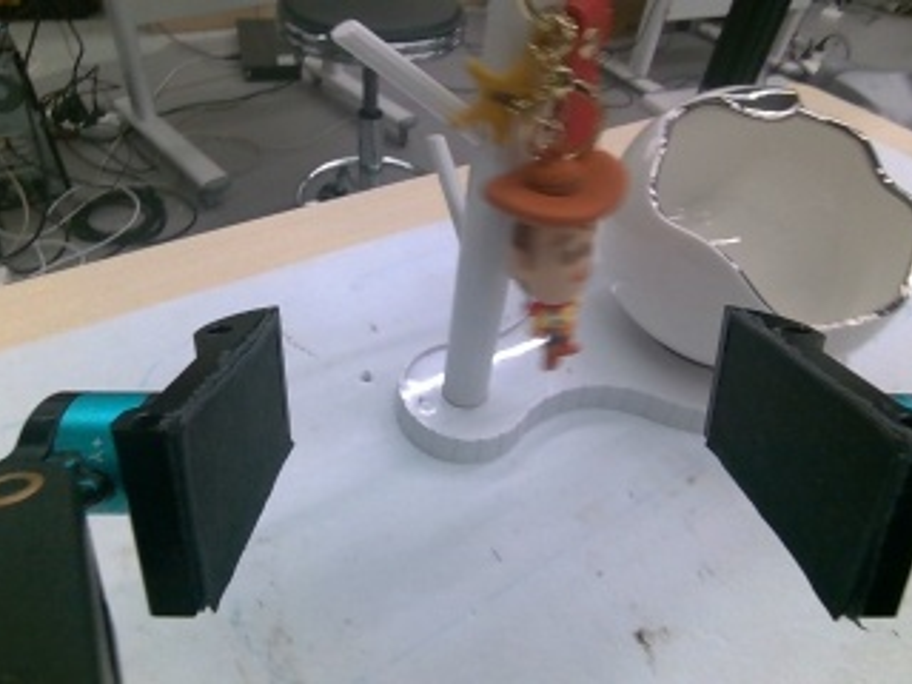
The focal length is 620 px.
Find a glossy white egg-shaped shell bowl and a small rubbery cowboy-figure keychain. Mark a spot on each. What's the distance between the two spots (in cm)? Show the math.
Glossy white egg-shaped shell bowl: at (765, 220), depth ≈ 31.6 cm
Small rubbery cowboy-figure keychain: at (560, 192), depth ≈ 18.1 cm
Offset across the image ≈ 13.2 cm
Depth offset = 31.6 - 18.1 = 13.5 cm
Distance = sqrt(offset across the image^2 + depth offset^2) = sqrt(13.2^2 + 13.5^2) = 18.9 cm
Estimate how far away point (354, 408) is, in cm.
27.6
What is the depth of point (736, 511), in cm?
25.6
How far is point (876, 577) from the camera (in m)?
0.07
